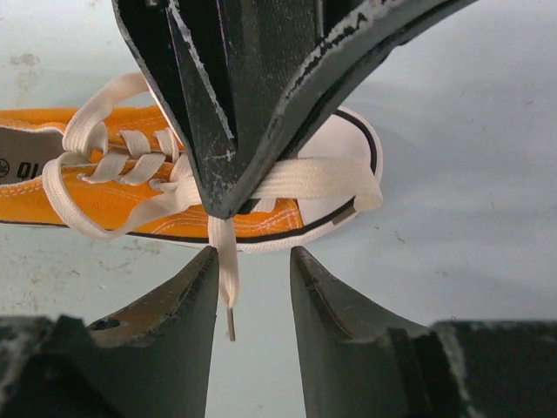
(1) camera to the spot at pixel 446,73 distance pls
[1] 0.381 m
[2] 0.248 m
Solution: [2]
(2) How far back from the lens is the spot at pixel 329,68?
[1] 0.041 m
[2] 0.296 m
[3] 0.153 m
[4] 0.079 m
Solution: [4]
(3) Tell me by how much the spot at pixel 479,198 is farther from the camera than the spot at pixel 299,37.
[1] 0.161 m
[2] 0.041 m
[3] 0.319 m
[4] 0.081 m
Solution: [1]
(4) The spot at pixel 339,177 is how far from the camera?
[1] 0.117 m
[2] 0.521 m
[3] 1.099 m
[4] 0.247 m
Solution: [1]
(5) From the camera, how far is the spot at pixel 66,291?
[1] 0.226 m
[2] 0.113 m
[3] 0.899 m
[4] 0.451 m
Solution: [1]
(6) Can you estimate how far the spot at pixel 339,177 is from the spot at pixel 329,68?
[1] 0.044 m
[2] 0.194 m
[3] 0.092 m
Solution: [1]
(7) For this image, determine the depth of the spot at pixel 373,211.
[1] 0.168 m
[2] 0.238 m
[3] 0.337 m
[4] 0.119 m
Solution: [2]
